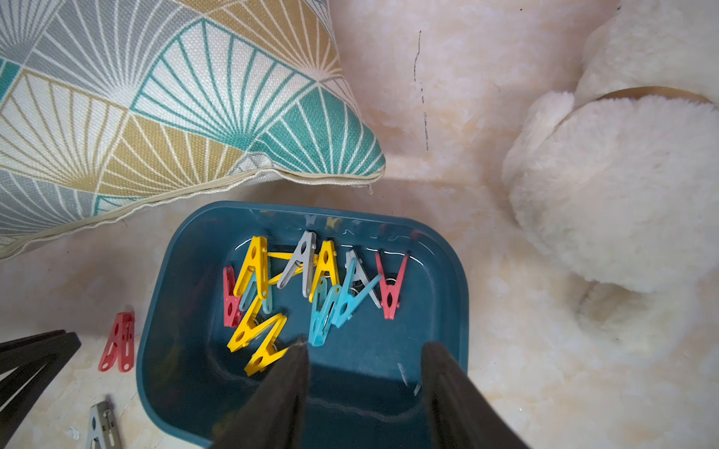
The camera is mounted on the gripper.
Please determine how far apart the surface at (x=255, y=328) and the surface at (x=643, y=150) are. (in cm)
Roughly 30.7 centimetres in a straight line.
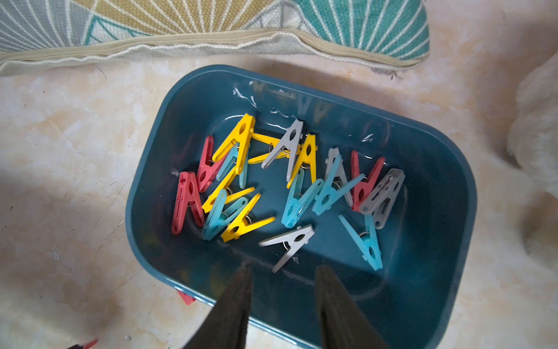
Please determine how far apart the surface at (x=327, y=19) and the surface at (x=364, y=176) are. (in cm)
Roughly 12.2 centimetres in a straight line.
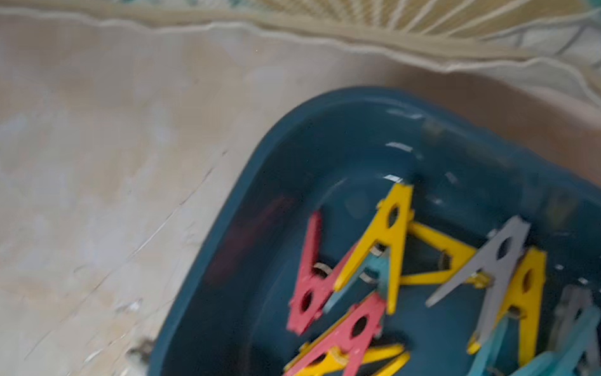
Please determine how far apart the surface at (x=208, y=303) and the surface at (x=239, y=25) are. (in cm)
Roughly 10.0 centimetres in a straight line.
